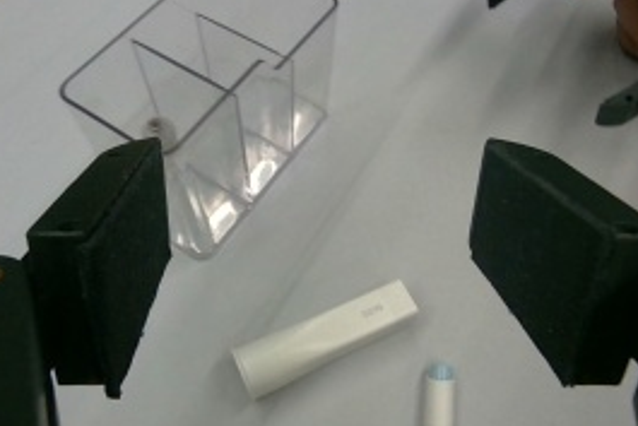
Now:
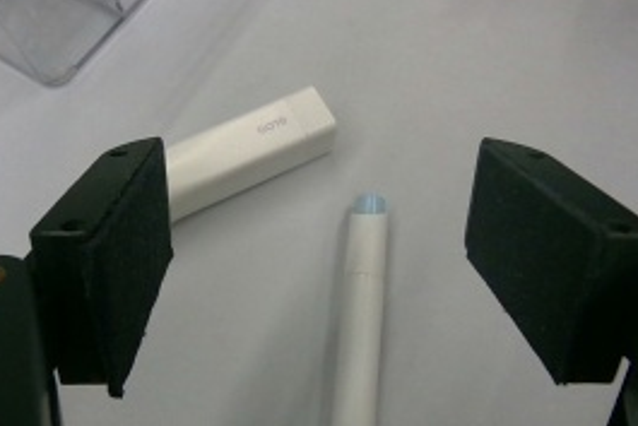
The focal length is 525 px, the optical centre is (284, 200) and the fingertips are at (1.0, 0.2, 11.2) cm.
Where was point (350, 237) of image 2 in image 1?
[426, 396]
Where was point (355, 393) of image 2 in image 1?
out of view
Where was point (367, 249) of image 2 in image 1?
[440, 408]
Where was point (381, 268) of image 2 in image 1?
[451, 423]
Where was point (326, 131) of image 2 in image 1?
[410, 315]
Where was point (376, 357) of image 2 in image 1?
out of view
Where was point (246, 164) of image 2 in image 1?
[353, 341]
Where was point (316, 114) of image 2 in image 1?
[403, 302]
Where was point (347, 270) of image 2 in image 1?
[425, 424]
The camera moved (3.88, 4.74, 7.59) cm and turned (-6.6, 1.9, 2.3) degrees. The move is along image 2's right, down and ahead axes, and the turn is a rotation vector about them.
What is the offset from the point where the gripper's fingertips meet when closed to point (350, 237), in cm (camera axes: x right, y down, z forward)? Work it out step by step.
Match in image 1: (426, 396)
Lens distortion: small
Corrected for the turn = (426, 396) rotated by (6.6, -1.9, -2.3) degrees = (409, 323)
Parallax in y = 323 - 237 = 86 px
Pixels from centre = 323 - 200 = 123 px
Depth = (focal length × move down - pixels from centre × move ahead) / parallax = (525 × 4.74 - 123 × 7.59) / 86 = (2488.5 - 933.57) / 86 = 1554.93 / 86 = 18.1 cm
Right of the camera = (x - centre x) × depth / focal length = (350 - 284) × 18.1 / 525 = 2.3 cm
Down from the camera = (y - centre y) × depth / focal length = (237 - 200) × 18.1 / 525 = 1.3 cm
Offset = (right, down, depth) - fingertips = (2.3, 1.3, 18.1) - (1.0, 0.2, 11.2) = (1.3, 1.1, 6.9) cm
Is that point where the fingertips would close? no
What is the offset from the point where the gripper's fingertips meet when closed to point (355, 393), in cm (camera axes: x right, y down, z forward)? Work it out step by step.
Match in image 1: out of view, so can't triangulate
Estimated depth ≈ 15.4 cm
Right of the camera = (x - centre x) × depth / focal length = (355 - 284) × 15.4 / 525 = 2.1 cm
Down from the camera = (y - centre y) × depth / focal length = (393 - 200) × 15.4 / 525 = 5.7 cm
Offset = (right, down, depth) - fingertips = (2.1, 5.7, 15.4) - (1.0, 0.2, 11.2) = (1.1, 5.5, 4.2) cm
Is that point where the fingertips would close? no
